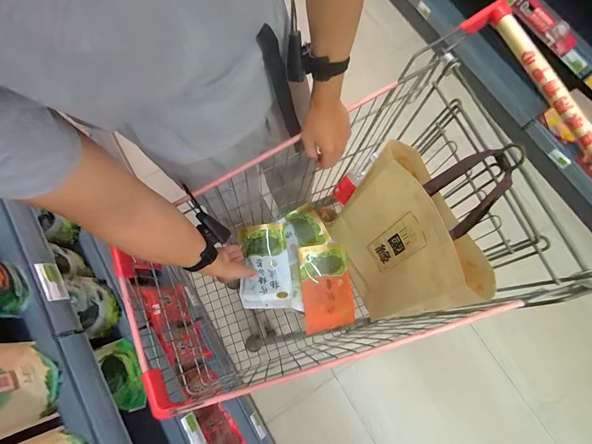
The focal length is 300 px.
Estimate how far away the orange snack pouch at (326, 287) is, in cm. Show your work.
Opposite edges: (322, 244), (330, 330)
Physical size ≈ 22.4 cm
Apparent size = √((330 - 322)² + (330 - 244)²) = 86 px
Distance = focal length × physical size / apparent size = 300 × 22.4 / 86 = 78.1 cm
